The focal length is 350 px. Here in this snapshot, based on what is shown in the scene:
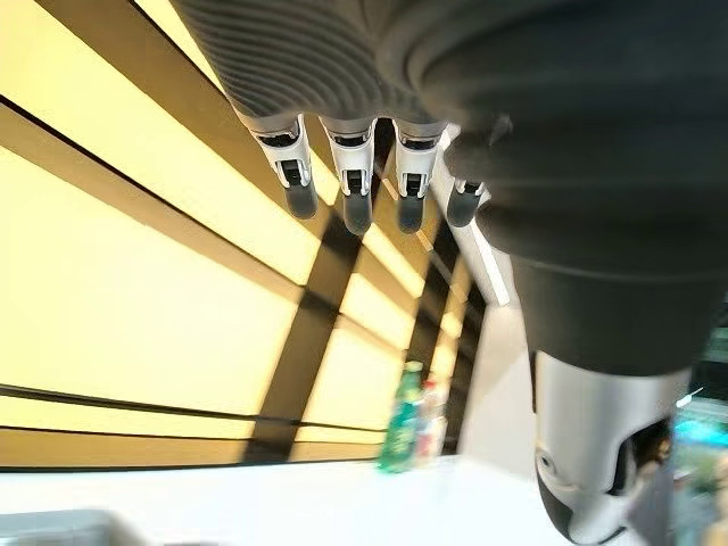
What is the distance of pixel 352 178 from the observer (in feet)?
0.507

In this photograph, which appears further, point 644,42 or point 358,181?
point 358,181

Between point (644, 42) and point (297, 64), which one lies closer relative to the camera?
point (644, 42)

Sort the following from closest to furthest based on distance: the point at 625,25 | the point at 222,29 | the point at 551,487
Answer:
the point at 625,25 → the point at 222,29 → the point at 551,487

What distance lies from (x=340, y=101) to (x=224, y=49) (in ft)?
0.081

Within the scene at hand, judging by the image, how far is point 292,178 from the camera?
0.142m

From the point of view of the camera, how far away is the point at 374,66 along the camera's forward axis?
69 mm

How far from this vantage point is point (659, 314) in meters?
0.074

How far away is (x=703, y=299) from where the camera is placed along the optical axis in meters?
0.071

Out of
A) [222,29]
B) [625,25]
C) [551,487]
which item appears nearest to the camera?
[625,25]

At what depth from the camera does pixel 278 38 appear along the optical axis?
6.7 cm

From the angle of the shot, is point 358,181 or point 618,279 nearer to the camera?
point 618,279

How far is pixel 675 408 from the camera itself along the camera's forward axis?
0.329ft

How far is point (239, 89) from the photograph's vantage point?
0.266 ft

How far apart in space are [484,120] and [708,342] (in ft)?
0.253

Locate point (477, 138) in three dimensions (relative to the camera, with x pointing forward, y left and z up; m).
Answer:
(0.065, -0.019, 0.028)

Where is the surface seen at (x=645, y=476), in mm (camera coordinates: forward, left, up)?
(114, -88, -59)

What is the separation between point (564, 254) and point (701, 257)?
2.0cm

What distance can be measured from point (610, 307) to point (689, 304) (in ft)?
0.045

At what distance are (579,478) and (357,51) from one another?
142 millimetres

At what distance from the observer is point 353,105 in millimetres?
82

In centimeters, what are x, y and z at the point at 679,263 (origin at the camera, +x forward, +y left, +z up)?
(6.2, -5.4, 0.5)

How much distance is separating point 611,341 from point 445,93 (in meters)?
0.067
